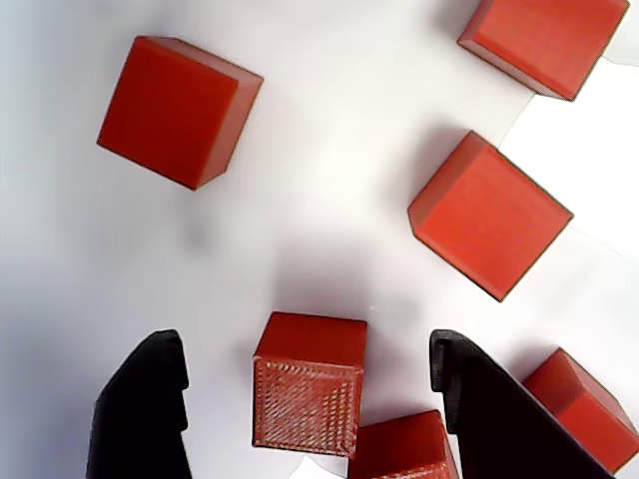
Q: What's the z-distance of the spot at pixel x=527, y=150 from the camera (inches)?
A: 4.3 in
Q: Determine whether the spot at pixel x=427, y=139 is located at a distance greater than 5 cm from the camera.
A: Yes
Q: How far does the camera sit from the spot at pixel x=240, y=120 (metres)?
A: 0.103 m
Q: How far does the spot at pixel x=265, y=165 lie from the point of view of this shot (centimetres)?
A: 11.1 cm
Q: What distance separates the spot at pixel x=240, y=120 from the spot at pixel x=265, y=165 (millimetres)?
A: 12 mm
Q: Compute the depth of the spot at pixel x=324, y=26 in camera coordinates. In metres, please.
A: 0.105 m
